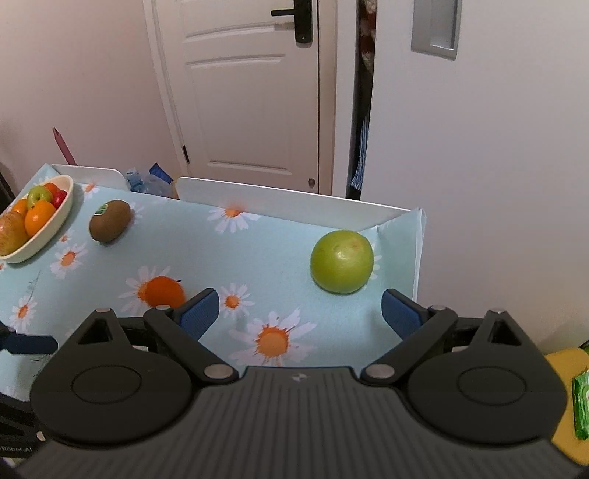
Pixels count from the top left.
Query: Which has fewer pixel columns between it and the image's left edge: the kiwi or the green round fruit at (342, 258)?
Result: the kiwi
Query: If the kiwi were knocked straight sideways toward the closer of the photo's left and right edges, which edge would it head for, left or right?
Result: left
